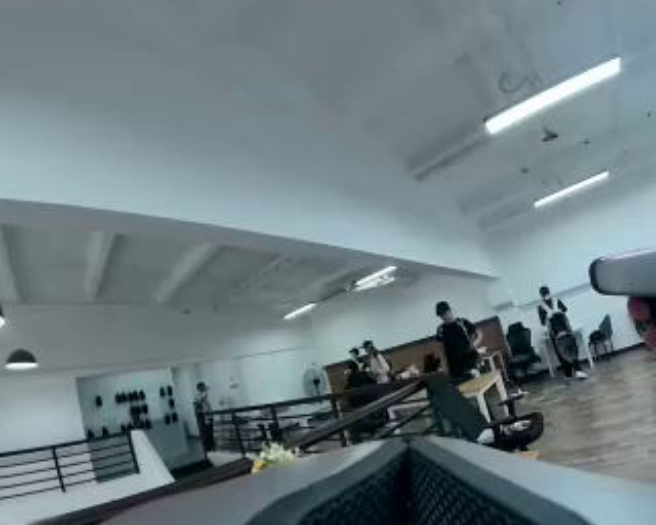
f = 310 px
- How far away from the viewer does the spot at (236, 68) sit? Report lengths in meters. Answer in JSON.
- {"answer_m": 2.38}
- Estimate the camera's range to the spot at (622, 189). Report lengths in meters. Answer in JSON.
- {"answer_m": 4.10}
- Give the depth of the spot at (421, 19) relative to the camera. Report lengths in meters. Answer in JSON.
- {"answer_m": 2.23}
